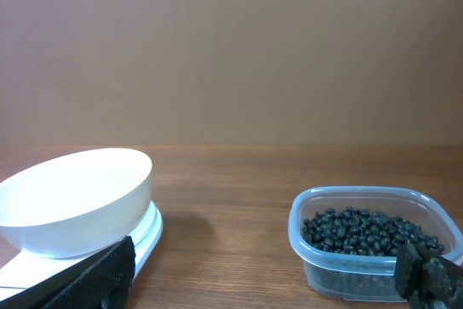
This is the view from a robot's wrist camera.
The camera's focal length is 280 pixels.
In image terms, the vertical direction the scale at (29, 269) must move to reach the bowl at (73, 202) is up.
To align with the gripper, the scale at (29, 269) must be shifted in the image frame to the right.
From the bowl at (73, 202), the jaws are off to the right as seen in the photo.
